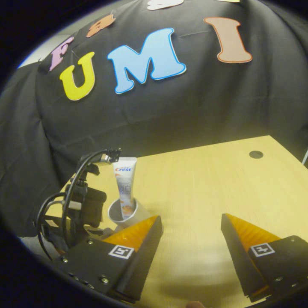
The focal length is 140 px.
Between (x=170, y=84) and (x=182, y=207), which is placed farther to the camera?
(x=170, y=84)

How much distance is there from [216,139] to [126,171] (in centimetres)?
48.4

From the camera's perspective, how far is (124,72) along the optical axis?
544mm

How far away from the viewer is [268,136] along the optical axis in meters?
0.465

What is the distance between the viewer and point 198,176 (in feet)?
1.389

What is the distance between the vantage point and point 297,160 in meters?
0.271

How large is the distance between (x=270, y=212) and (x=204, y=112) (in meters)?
0.480

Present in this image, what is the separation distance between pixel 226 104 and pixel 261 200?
1.413ft

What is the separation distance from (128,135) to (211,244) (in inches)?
25.45

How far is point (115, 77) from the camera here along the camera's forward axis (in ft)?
1.869

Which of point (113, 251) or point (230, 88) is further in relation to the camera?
point (230, 88)

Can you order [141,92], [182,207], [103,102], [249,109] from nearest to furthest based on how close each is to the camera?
[182,207] → [249,109] → [141,92] → [103,102]

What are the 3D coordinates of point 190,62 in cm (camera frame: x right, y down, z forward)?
(10.8, -41.1, 41.5)

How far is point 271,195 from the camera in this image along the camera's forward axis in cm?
23.6

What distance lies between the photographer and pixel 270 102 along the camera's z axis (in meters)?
0.375

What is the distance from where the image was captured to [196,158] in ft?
1.739

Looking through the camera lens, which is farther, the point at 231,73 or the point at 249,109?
the point at 249,109

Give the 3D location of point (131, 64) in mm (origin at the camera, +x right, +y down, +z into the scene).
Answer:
(-142, -463, 508)

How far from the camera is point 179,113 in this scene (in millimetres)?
561

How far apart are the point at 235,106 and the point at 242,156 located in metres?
0.237

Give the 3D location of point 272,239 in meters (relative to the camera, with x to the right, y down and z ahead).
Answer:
(0.085, 0.078, 0.056)

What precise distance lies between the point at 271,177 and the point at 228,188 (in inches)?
5.64

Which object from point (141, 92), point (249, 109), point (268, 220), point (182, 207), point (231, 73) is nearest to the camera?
point (268, 220)
